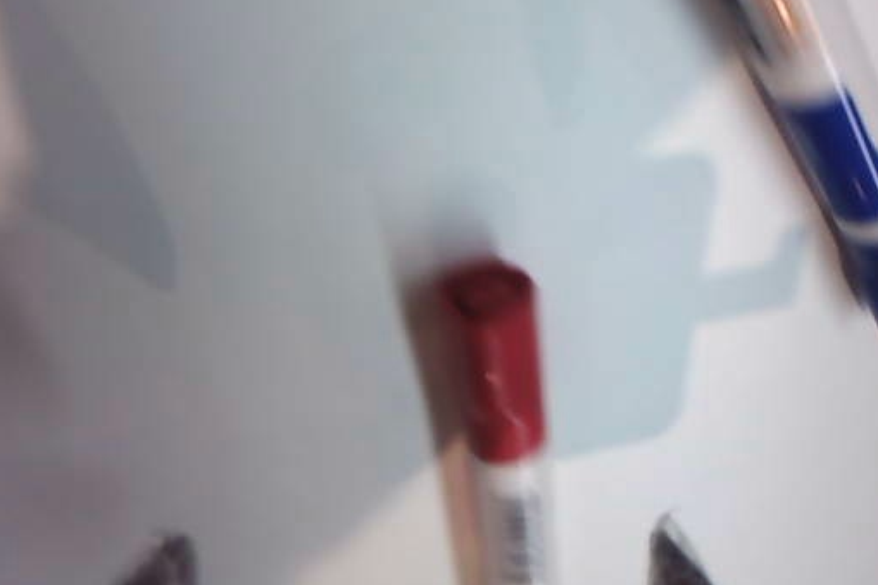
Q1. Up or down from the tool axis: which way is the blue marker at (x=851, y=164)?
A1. Up

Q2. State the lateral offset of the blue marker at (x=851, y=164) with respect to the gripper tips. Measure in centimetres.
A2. Right by 6.6 centimetres

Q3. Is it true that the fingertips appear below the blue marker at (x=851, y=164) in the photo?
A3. Yes

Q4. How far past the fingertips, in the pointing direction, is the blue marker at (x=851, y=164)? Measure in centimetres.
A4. 5.5 centimetres

